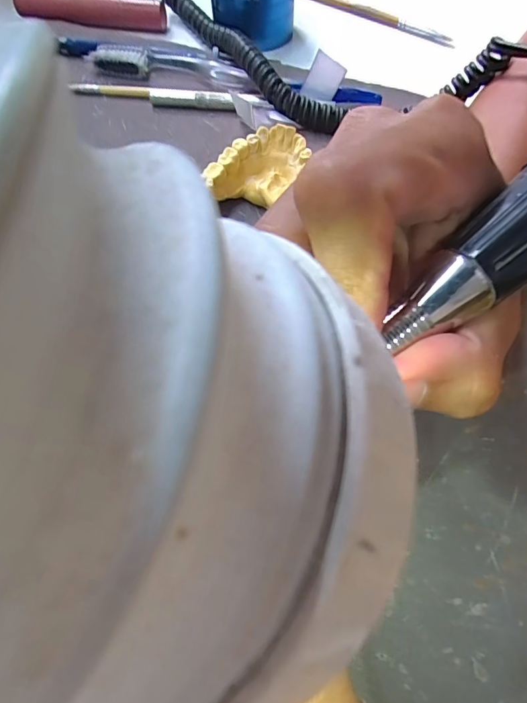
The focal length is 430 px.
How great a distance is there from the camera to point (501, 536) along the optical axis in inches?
5.91

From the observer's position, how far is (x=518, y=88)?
20.1 centimetres

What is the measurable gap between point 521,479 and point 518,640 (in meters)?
0.056

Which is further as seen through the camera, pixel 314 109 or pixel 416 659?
pixel 314 109

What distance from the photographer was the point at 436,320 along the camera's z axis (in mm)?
107

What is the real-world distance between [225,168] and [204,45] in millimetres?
156

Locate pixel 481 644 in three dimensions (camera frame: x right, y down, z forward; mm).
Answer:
(73, 98, 133)

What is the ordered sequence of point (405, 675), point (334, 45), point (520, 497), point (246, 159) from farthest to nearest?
point (334, 45)
point (246, 159)
point (520, 497)
point (405, 675)

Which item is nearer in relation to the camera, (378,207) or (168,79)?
(378,207)

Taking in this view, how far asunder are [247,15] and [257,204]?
16.2cm

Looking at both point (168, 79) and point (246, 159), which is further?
point (168, 79)

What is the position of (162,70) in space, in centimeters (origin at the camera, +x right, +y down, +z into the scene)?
(-6.6, -18.7, 29.8)

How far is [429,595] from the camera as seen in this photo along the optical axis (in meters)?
0.141

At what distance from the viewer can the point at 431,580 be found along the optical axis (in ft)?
0.471

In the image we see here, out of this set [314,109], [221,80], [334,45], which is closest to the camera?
[314,109]

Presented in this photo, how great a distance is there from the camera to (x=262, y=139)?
0.750 feet

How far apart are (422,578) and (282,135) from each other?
0.700 feet

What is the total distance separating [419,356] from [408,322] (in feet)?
0.042

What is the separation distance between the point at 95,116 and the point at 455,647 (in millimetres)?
328

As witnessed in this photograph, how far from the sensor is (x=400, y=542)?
0.150 metres

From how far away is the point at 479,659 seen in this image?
0.430 ft

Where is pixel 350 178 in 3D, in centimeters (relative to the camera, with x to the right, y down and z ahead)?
(1.8, -3.4, 8.5)

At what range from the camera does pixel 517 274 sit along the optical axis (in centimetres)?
10.1
